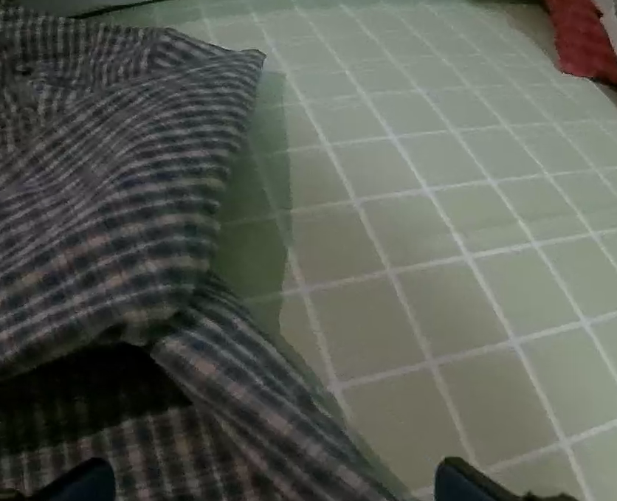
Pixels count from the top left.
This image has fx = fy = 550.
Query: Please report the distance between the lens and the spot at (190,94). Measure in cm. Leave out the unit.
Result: 26.8
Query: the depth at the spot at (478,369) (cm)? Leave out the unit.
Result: 19.9
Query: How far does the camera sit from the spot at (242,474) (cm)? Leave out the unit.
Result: 16.6
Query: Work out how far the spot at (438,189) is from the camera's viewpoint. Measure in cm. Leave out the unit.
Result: 26.9
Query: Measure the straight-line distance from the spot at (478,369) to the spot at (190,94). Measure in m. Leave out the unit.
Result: 0.188
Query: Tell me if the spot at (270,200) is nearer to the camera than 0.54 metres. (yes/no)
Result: yes
